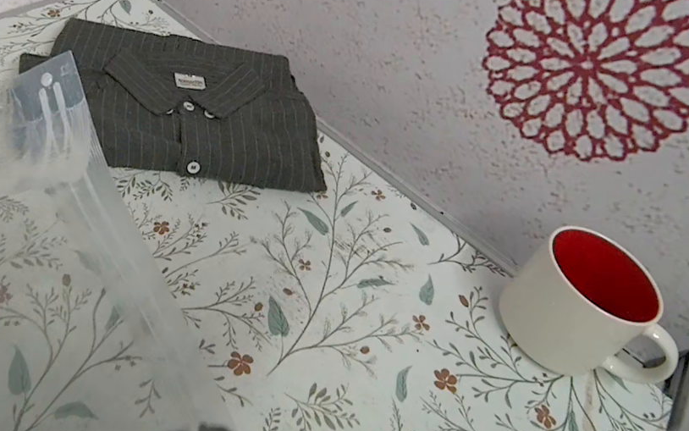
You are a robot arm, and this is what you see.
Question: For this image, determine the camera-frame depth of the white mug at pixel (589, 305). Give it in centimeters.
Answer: 47.6 cm

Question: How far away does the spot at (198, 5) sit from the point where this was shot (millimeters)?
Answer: 742 mm

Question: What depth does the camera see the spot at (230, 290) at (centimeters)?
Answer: 45.8 cm

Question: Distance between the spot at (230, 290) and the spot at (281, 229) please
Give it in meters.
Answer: 0.085 m

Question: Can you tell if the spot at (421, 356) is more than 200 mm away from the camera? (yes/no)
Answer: yes

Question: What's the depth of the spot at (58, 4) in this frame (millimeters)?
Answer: 603 mm

